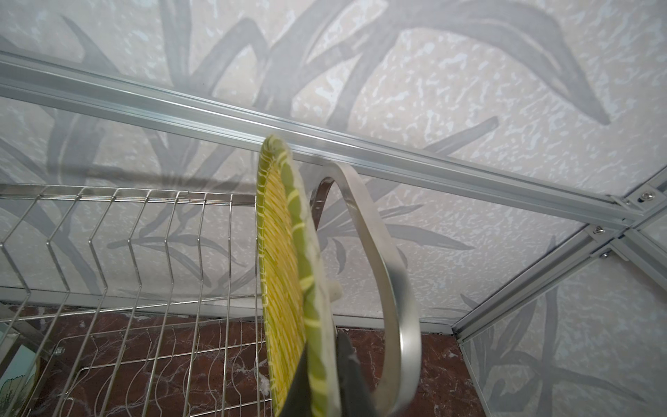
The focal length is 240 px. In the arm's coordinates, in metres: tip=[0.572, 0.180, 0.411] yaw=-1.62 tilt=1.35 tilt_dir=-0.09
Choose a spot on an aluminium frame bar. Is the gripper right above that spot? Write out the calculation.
Aluminium frame bar: pixel (52, 84)
Spot straight below the gripper: below the picture
Gap right in the picture ≈ -0.237 m
Gap up in the picture ≈ 0.182 m
Picture right, in the arm's axes = (cos(yaw), sin(yaw)) = (cos(-1.62), sin(-1.62)) = (-0.049, -0.999)
Picture up, in the arm's axes = (-sin(yaw), cos(yaw)) = (0.999, -0.049)
Move = gap right · picture right + gap up · picture up = -0.237 · (-0.049, -0.999) + 0.182 · (0.999, -0.049) = (0.193, 0.228) m
Target = tip + move = (0.572, 0.180) + (0.193, 0.228) = (0.765, 0.408) m
Length of the move = √(0.193² + 0.228²) = 0.299 m
Lined up (within 0.02 m)? 0.299 ≥ 0.02, so no
